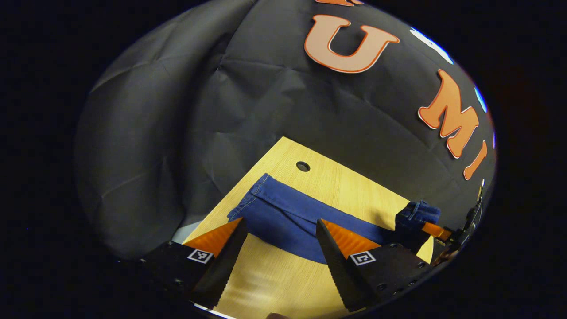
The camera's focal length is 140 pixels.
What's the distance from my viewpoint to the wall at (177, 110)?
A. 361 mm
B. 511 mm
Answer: A.
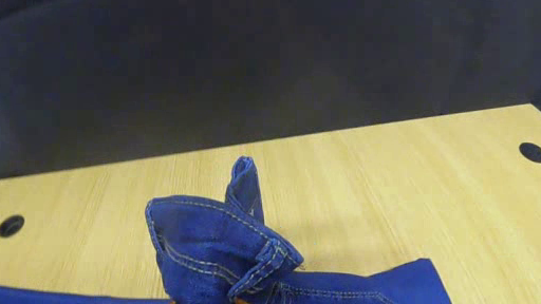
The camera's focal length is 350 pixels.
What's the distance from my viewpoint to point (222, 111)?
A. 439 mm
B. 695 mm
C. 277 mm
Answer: A.
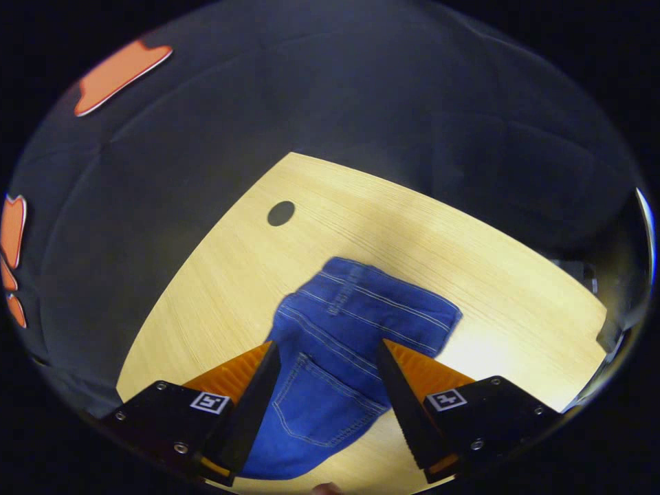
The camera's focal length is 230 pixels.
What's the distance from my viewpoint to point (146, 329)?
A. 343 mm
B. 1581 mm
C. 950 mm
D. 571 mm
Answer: A.
